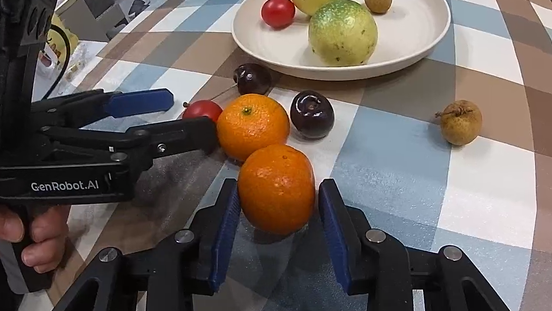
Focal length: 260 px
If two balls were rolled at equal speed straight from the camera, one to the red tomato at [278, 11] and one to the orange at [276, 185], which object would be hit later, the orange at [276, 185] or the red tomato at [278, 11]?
the red tomato
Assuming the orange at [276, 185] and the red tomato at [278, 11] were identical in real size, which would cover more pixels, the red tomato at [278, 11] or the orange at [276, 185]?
the orange
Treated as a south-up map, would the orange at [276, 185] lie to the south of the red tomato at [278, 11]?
no
